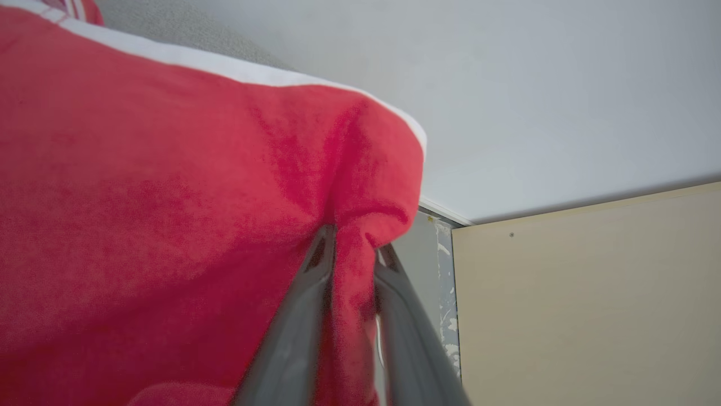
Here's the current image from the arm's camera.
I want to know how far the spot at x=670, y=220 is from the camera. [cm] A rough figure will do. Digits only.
45

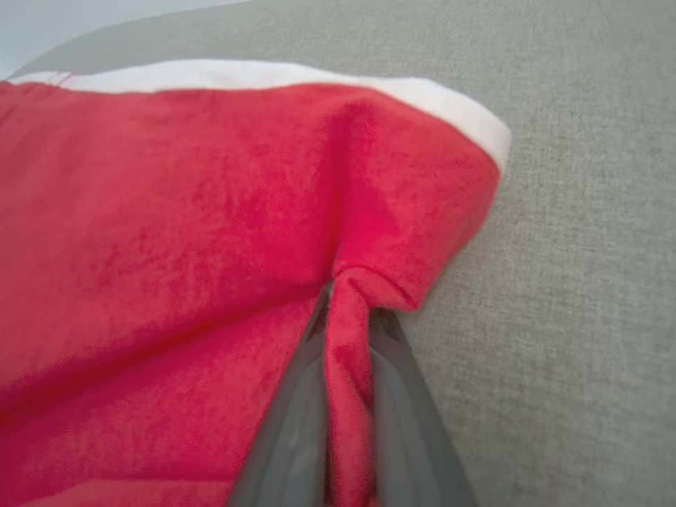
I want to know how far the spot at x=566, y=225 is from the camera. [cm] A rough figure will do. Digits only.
10

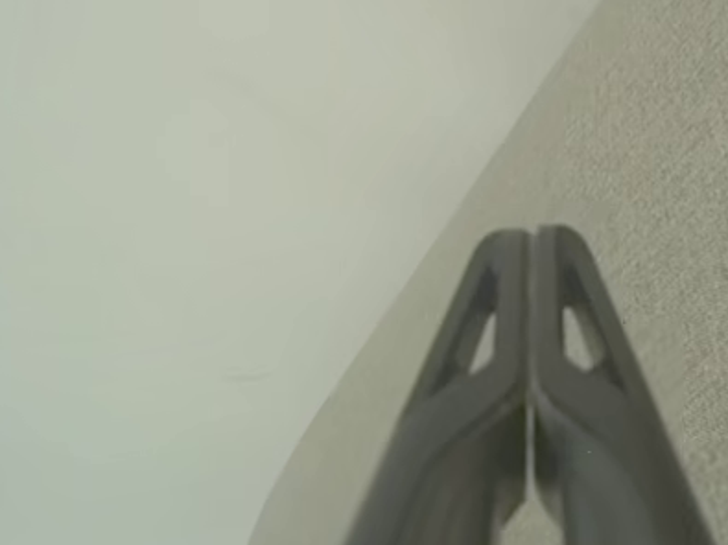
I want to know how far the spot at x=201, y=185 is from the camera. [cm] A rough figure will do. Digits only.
70

